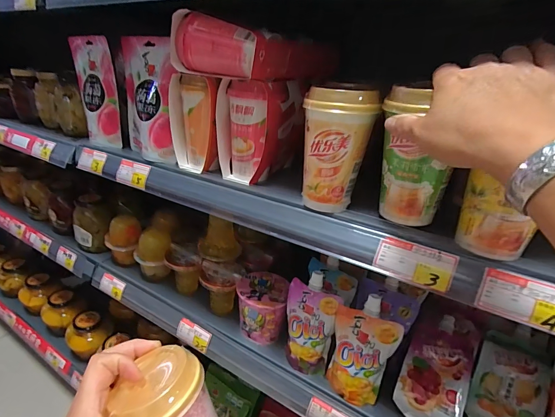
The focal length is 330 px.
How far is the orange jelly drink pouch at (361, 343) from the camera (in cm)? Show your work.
Opposite edges: (381, 296), (338, 394)
True size ≈ 14.9 cm
Size in the image = √((381 − 338)² + (394 − 296)²) = 107 px
Depth = focal length × true size ÷ size in the image = 330 × 14.9 ÷ 107 = 46.0 cm
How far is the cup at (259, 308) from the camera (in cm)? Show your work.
Opposite edges: (262, 271), (262, 345)
True size ≈ 13.0 cm
Size in the image = 345 − 271 = 74 px
Depth = focal length × true size ÷ size in the image = 330 × 13.0 ÷ 74 = 58.0 cm
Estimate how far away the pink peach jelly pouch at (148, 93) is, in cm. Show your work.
Opposite edges: (146, 35), (156, 162)
True size ≈ 21.0 cm
Size in the image = √((156 − 146)² + (162 − 35)²) = 127 px
Depth = focal length × true size ÷ size in the image = 330 × 21.0 ÷ 127 = 54.6 cm
